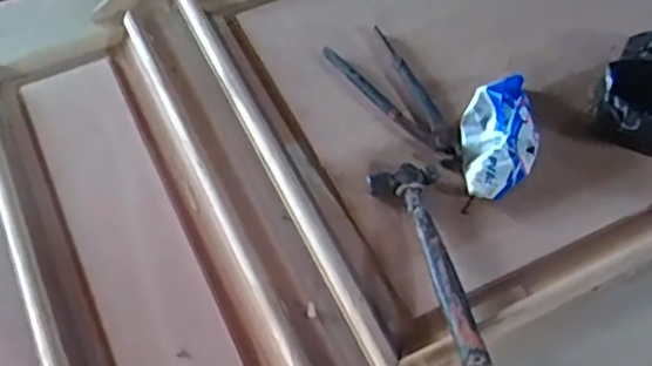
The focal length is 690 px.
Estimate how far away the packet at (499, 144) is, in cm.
77.2
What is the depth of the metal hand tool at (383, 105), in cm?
82.0
